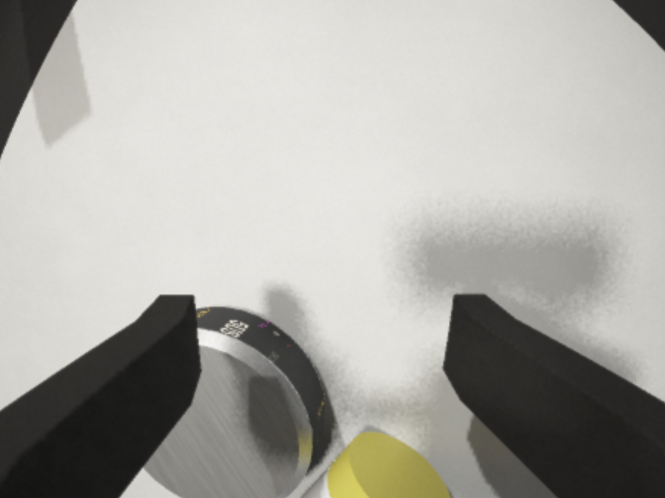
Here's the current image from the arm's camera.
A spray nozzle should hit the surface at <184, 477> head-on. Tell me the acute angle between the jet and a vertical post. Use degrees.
Approx. 0 degrees
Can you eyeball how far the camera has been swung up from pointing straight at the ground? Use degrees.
Approx. 14 degrees
